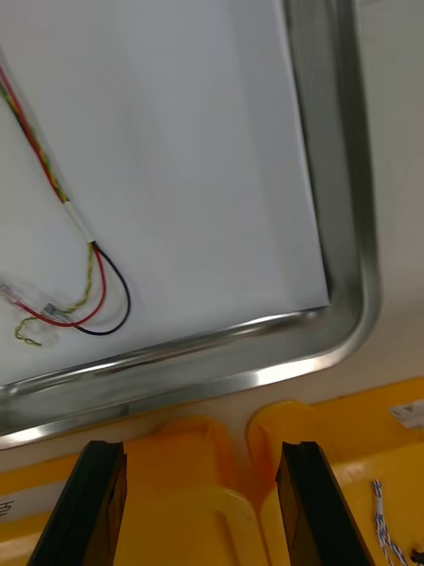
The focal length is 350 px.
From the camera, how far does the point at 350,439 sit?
19.3 cm

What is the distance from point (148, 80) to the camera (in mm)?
171

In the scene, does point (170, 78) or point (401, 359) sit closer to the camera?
point (170, 78)

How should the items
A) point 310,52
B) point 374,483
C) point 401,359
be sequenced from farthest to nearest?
point 374,483 > point 401,359 > point 310,52

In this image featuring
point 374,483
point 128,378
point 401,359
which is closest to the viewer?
point 128,378

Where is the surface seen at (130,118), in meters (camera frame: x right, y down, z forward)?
(-0.038, -0.083, 0.176)

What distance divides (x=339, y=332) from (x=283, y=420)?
7.2 centimetres

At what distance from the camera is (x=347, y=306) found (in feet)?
0.66

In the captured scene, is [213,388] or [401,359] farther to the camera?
[401,359]

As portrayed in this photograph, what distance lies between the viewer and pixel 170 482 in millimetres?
179

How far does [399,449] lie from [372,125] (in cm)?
17.1

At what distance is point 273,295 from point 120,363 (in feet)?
0.33

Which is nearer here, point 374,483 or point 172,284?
point 172,284

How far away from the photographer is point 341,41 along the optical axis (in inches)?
5.98

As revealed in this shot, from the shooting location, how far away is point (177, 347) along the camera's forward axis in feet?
0.70

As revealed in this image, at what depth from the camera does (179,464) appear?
7.61 inches

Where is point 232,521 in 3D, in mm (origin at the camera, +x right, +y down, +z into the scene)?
(14, 120, 173)

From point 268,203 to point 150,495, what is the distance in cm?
16.3

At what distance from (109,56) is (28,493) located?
24.5 cm

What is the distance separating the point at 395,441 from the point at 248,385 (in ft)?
0.27

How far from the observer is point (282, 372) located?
196 mm

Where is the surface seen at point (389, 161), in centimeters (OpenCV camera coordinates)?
(10.4, -6.8, 19.4)

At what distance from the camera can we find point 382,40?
17.6 cm
